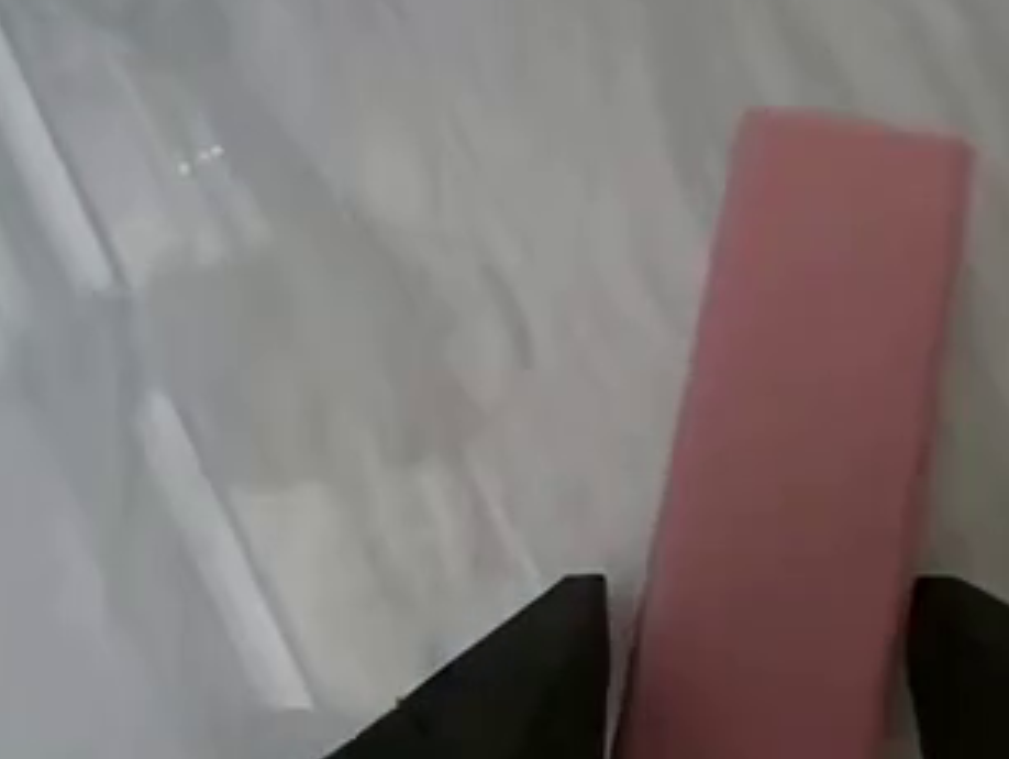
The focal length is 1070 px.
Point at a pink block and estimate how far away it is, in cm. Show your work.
Position in the image: (806, 417)
Edges: (667, 481), (921, 526)
Size in the image = √((921 - 667)² + (526 - 481)²) = 258 px
True size ≈ 2.4 cm
Distance from the camera = focal length × true size / size in the image = 1070 × 2.4 / 258 = 10.0 cm
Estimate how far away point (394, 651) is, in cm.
11.5
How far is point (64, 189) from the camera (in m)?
0.13
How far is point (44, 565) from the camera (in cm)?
11.8
